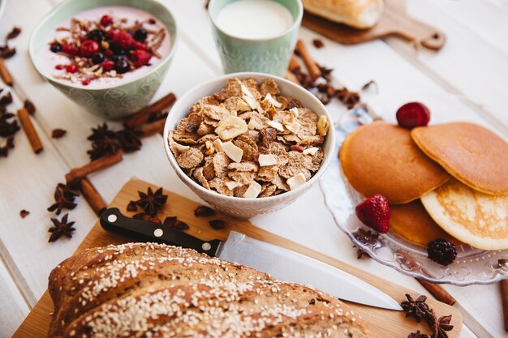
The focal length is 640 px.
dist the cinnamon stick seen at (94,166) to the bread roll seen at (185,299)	17.7 centimeters.
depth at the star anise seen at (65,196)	53.4 centimeters.
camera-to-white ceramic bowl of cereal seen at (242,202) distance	45.6 centimeters.
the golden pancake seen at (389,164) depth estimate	52.3 centimeters.
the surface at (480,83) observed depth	62.0 centimeters.
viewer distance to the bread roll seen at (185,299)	42.4 centimeters.
